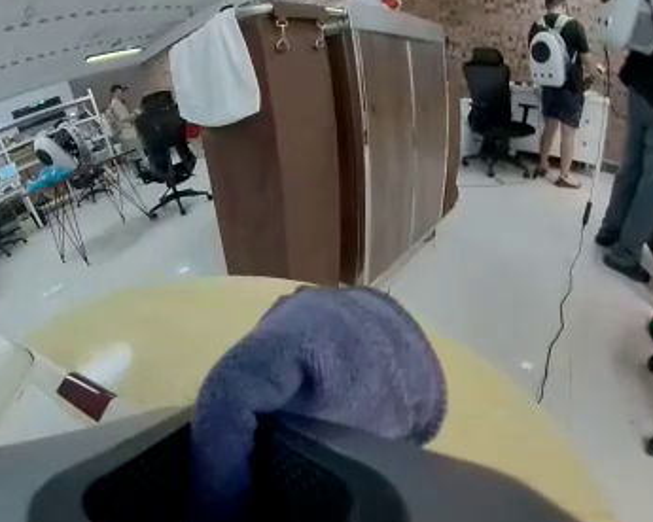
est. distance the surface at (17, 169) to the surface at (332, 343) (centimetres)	545
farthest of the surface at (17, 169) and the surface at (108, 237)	surface at (17, 169)
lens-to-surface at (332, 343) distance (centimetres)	9
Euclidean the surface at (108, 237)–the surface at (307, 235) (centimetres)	242
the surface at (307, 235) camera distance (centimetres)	79
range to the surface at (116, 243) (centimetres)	205
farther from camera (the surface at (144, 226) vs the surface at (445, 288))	surface at (144, 226)
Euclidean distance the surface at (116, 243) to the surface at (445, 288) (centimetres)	249
